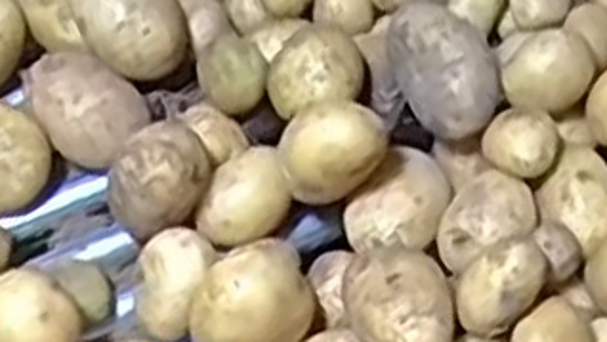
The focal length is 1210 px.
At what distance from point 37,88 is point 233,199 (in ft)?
0.333

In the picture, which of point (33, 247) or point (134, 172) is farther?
point (33, 247)

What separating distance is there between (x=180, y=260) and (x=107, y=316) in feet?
0.150

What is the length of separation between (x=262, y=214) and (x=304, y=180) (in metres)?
0.033

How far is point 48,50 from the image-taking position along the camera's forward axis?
56.8 centimetres

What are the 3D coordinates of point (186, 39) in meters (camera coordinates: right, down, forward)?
(-0.052, -0.059, 0.555)

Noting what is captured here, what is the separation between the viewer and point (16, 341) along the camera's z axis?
0.470 metres

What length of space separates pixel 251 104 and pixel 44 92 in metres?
0.089

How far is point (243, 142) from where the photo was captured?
0.545m

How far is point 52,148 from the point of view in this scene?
543 millimetres

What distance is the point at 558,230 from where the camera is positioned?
483 millimetres

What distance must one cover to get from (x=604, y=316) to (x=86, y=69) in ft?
0.811

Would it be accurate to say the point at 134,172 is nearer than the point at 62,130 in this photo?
Yes

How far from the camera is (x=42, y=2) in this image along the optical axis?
565mm

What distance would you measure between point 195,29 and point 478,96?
0.142 meters

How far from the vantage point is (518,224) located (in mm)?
483

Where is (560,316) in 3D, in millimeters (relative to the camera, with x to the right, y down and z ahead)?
(98, 56, 455)

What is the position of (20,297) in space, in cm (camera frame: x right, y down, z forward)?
(-10.7, 4.8, 47.1)

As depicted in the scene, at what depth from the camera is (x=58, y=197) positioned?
1.825 ft

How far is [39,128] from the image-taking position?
1.764 feet
